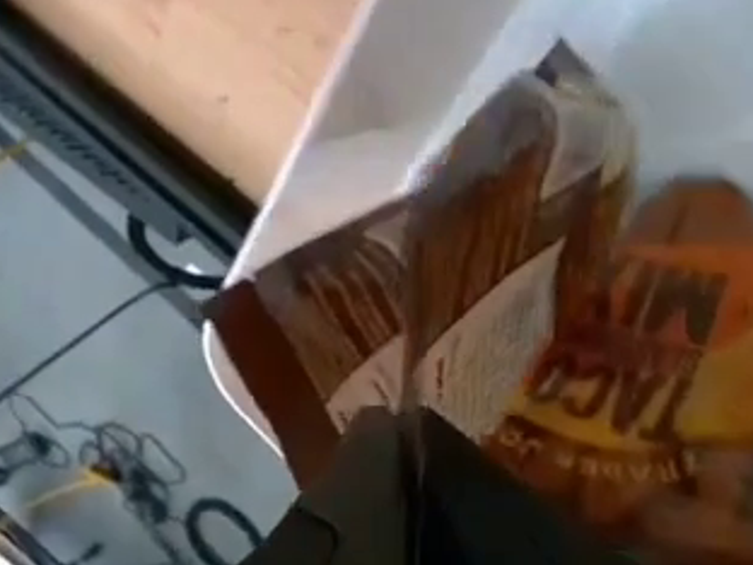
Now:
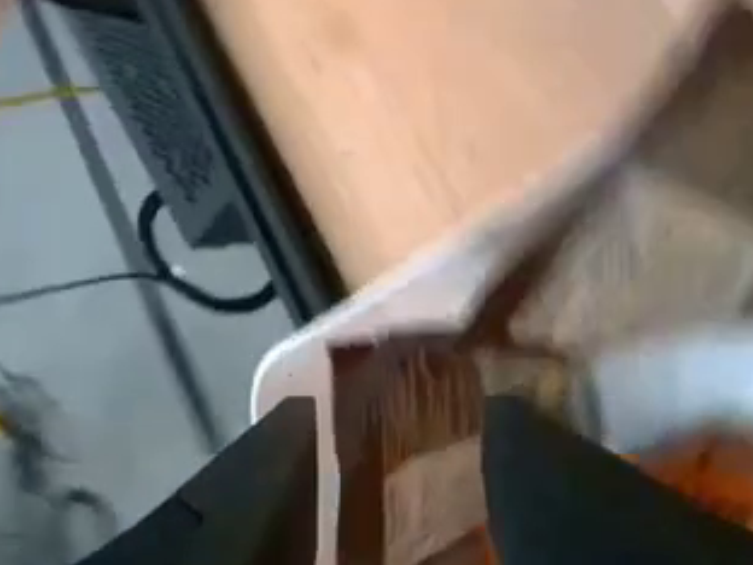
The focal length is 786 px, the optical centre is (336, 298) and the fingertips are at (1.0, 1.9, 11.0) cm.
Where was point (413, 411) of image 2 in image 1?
[333, 318]
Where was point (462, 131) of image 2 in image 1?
[304, 23]
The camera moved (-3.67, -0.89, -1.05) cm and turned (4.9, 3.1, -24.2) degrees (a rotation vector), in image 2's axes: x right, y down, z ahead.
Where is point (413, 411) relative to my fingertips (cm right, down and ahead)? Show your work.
Same point in image 1: (333, 318)
Lens distortion: small
Without the rotation = (333, 318) rotated by (-4.9, -3.1, 24.2) degrees = (269, 372)
Shift in x = 269 - 413 = -144 px
Pixels from centre = 269 - 336 = -67 px
Depth = (focal length * move right - pixels from centre * move ahead) / shift = (786 * (-3.67) - (-67) * (-1.05)) / (-144) = (-2884.62 - 70.35) / (-144) = -2954.97 / (-144) = 20.5 cm
Right of the camera = (x - centre x) * depth / focal length = (413 - 336) * 20.5 / 786 = 2.0 cm
Down from the camera = (y - centre y) * depth / focal length = (411 - 298) * 20.5 / 786 = 2.9 cm
Offset = (right, down, depth) - fingertips = (2.0, 2.9, 20.5) - (1.0, 1.9, 11.0) = (1.0, 1.0, 9.5) cm
Would closing now pinch that exact spot? no
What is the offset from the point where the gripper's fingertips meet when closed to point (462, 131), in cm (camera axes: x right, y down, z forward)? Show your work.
Same point in image 1: (304, 23)
Lens distortion: small
Without the rotation = (304, 23) rotated by (-4.9, -3.1, 24.2) degrees = (363, 97)
Shift in x = 363 - 462 = -99 px
Pixels from centre = 363 - 336 = 27 px
Depth = (focal length * move right - pixels from centre * move ahead) / shift = (786 * (-3.67) - 27 * (-1.05)) / (-99) = (-2884.62 - (-28.35)) / (-99) = -2856.27 / (-99) = 28.9 cm
Right of the camera = (x - centre x) * depth / focal length = (462 - 336) * 28.9 / 786 = 4.6 cm
Down from the camera = (y - centre y) * depth / focal length = (131 - 298) * 28.9 / 786 = -6.1 cm
Offset = (right, down, depth) - fingertips = (4.6, -6.1, 28.9) - (1.0, 1.9, 11.0) = (3.6, -8.0, 17.9) cm
Would closing now pinch that exact spot? no
